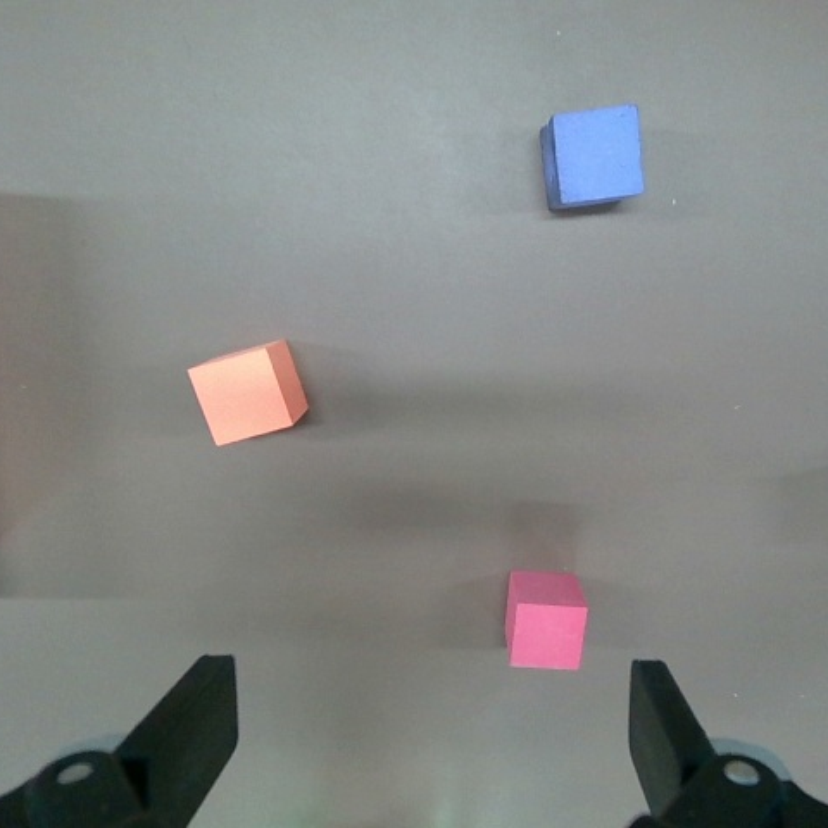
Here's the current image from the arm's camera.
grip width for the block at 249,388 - 7.3 cm
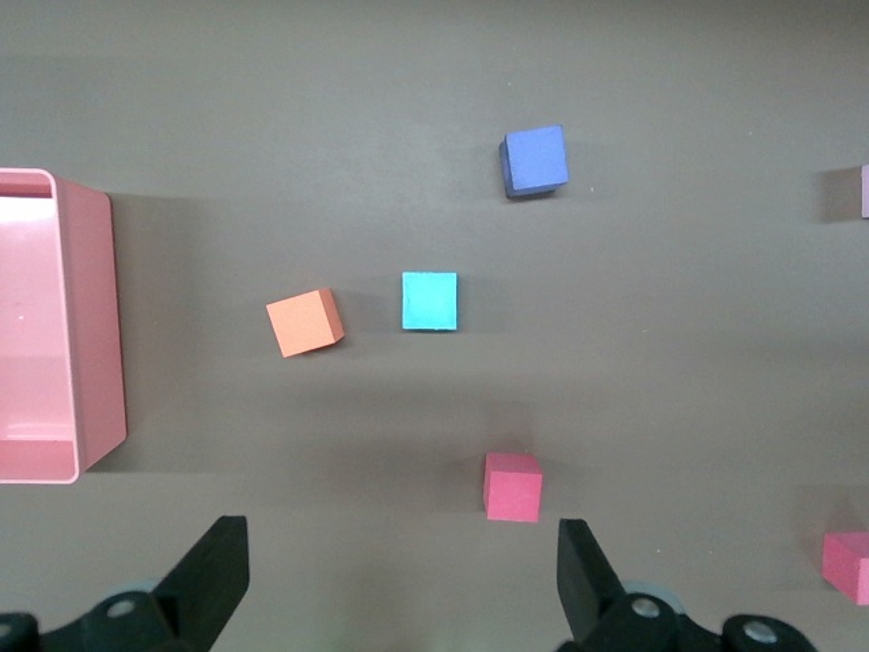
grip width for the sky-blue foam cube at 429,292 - 5.7 cm
